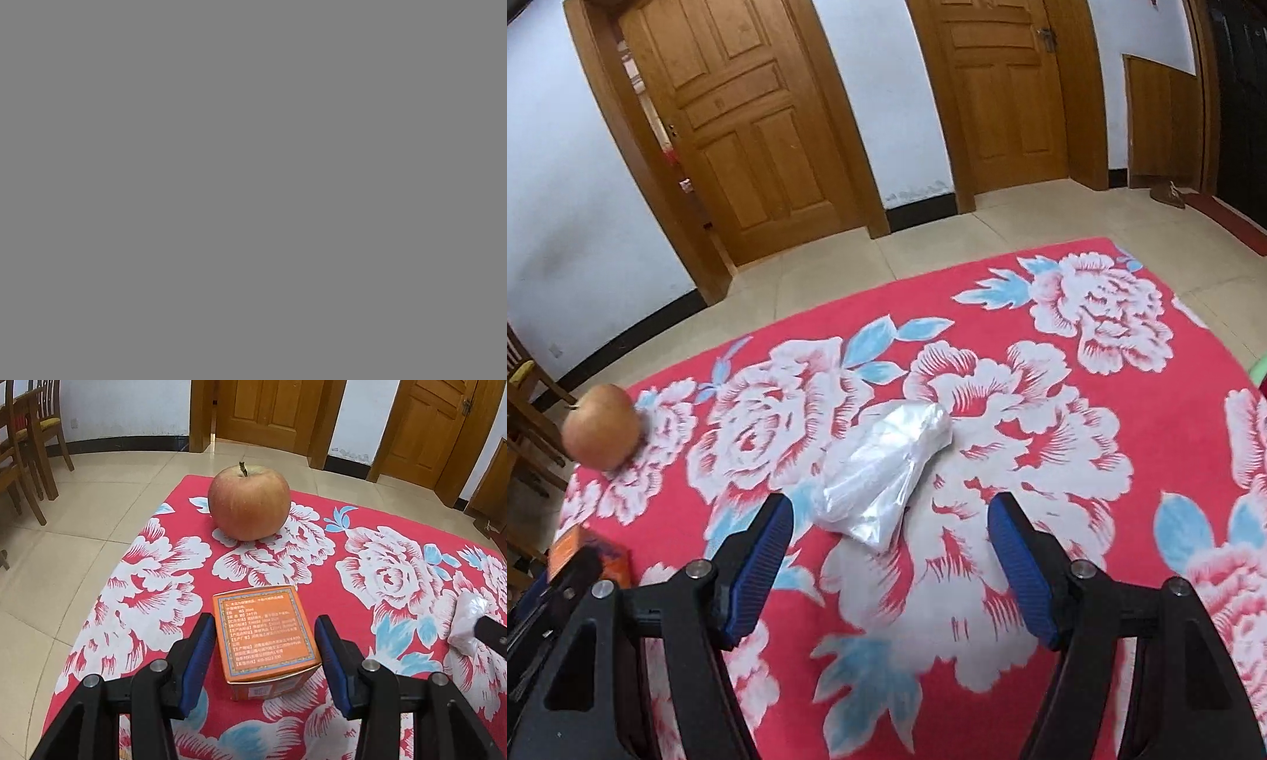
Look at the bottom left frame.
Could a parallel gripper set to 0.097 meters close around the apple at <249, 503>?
yes
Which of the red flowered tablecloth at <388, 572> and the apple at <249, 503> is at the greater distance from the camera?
the red flowered tablecloth
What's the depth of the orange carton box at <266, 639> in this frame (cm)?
10.6 centimeters
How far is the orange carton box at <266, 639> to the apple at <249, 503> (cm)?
10.6 centimeters
